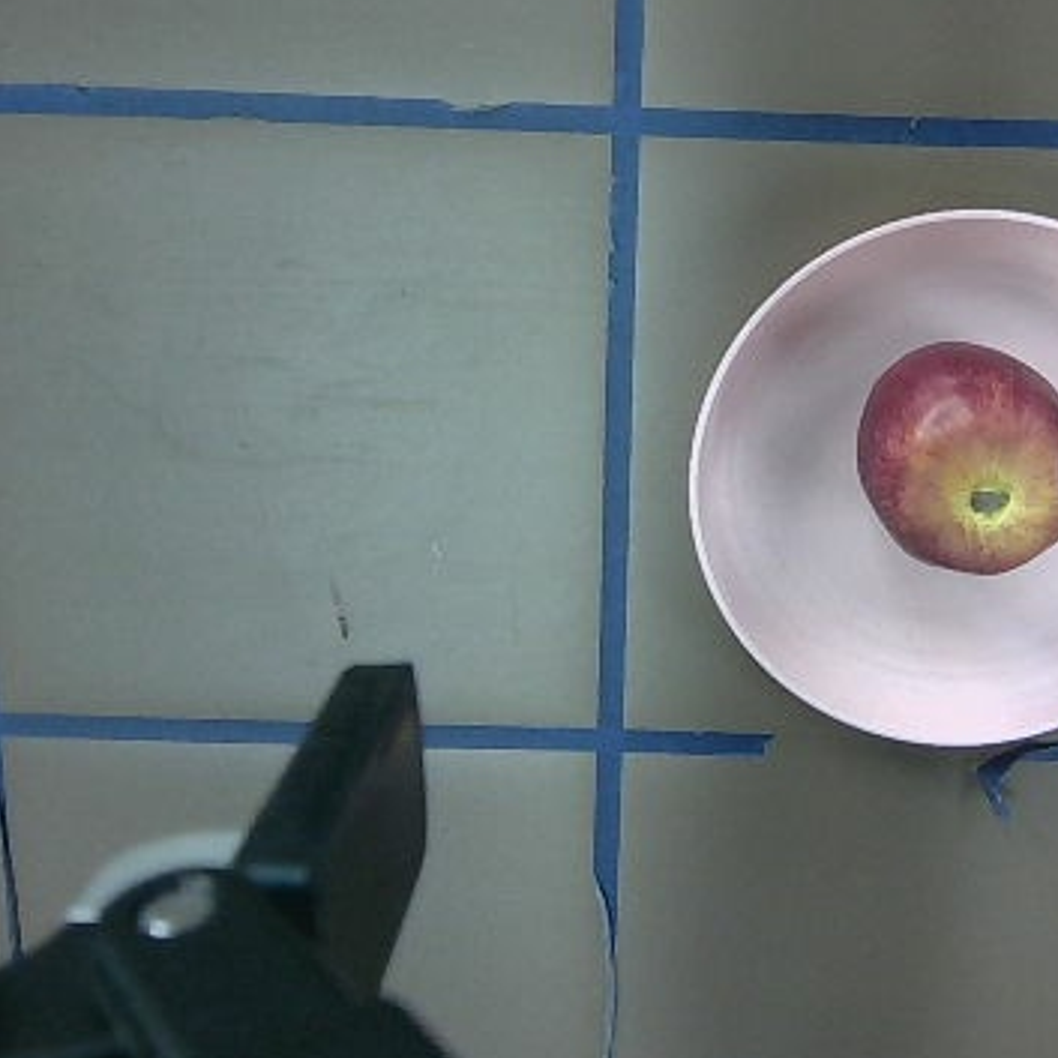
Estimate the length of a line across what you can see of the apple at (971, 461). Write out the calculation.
Real size ~ 7.7 cm
Edge pixels: (902, 357), (1035, 556)
Size in the image = sqrt((1035 - 902)**2 + (556 - 357)**2) = 239 px
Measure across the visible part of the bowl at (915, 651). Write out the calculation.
Real size ~ 19.5 cm
Edge pixels: (968, 211), (968, 744)
Size in the image = 744 - 211 = 533 px
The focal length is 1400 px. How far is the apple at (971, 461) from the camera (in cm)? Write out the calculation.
Depth = focal length * real size / size in the image = 1400 * 7.7 / 239 = 45.1 cm
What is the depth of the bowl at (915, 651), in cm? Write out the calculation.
Depth = focal length * real size / size in the image = 1400 * 19.5 / 533 = 51.2 cm
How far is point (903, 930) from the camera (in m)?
0.56
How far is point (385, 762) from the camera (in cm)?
12.9
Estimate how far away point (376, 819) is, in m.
0.13
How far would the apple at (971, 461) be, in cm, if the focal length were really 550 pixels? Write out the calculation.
Depth = focal length * real size / size in the image = 550 * 7.7 / 239 = 17.7 cm
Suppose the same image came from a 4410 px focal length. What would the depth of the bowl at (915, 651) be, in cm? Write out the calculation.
Depth = focal length * real size / size in the image = 4410 * 19.5 / 533 = 161.3 cm
